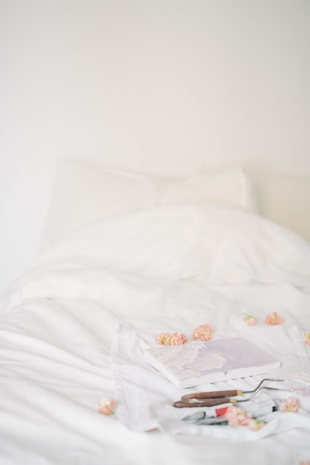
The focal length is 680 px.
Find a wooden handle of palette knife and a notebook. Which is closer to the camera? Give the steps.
Wooden handle of palette knife: at (203, 402), depth ~ 114.7 cm
Notebook: at (209, 360), depth ~ 130.4 cm
Comparison: 114.7 < 130.4
Closer to the camera: wooden handle of palette knife
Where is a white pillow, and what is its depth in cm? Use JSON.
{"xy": [133, 193], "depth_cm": 219.2}
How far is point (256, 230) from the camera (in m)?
1.916
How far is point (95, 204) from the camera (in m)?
2.147
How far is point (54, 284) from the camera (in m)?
1.742
